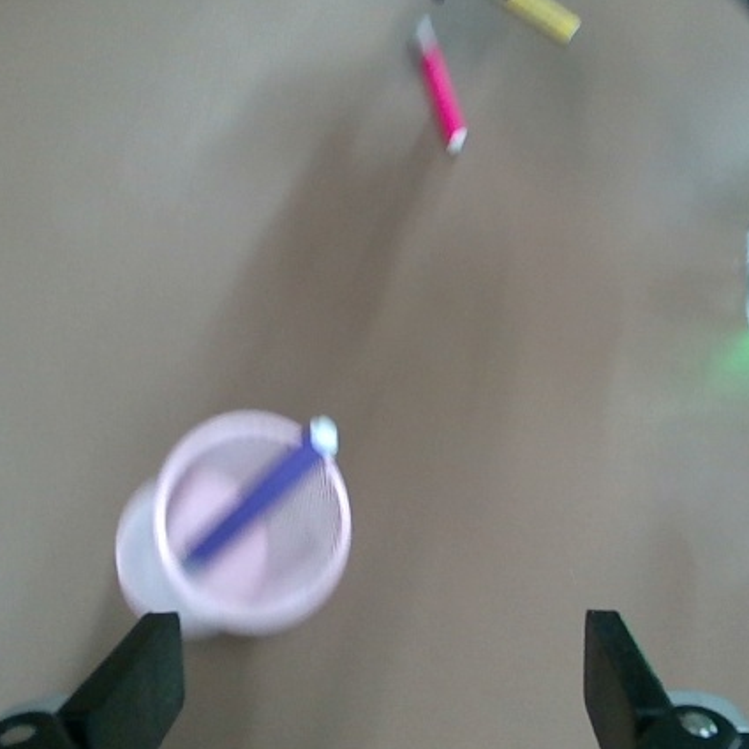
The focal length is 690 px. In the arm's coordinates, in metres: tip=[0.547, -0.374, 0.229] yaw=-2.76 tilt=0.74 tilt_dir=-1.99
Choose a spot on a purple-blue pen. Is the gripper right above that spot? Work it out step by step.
Purple-blue pen: at (319, 437)
Going straight down, the gripper lands at: (158, 644)
Offset right in the picture ≈ 0.031 m
Offset up in the picture ≈ 0.082 m
Picture right, in the arm's axes = (cos(yaw), sin(yaw)) = (cos(-2.76), sin(-2.76)) = (-0.928, -0.372)
Picture up, in the arm's axes = (-sin(yaw), cos(yaw)) = (0.372, -0.928)
Move = offset right · picture right + offset up · picture up = 0.031 · (-0.928, -0.372) + 0.082 · (0.372, -0.928) = (0.002, -0.088) m
Goal = tip + move = (0.547, -0.374) + (0.002, -0.088) = (0.549, -0.462) m
Distance to move = √(0.002² + (-0.088)²) = 0.088 m
Lined up (within 0.02 m)? 0.088 ≥ 0.02, so no
